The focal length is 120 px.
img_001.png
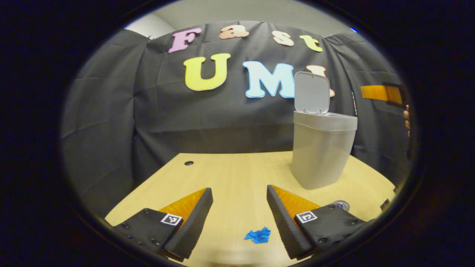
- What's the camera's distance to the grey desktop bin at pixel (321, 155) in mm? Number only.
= 328
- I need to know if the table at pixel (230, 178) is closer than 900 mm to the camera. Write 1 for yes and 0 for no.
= 1
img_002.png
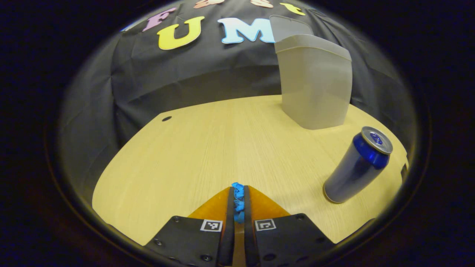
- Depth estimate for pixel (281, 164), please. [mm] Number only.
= 227
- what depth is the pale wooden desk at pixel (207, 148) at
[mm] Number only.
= 303
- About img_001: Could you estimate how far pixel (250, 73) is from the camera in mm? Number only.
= 688
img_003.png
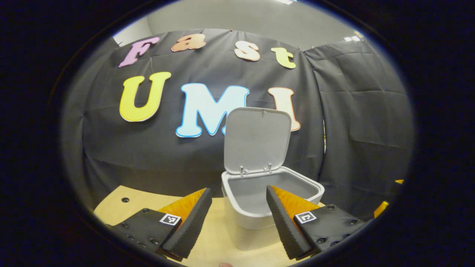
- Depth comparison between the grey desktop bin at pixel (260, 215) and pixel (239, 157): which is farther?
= pixel (239, 157)
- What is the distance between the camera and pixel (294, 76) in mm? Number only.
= 755
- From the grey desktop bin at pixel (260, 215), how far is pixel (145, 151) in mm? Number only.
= 625
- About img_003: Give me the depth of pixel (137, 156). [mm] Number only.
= 473
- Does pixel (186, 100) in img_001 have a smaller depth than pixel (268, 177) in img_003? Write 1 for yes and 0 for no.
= 0
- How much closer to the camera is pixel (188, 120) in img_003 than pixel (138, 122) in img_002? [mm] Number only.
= 170
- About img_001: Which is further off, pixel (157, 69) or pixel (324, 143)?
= pixel (157, 69)
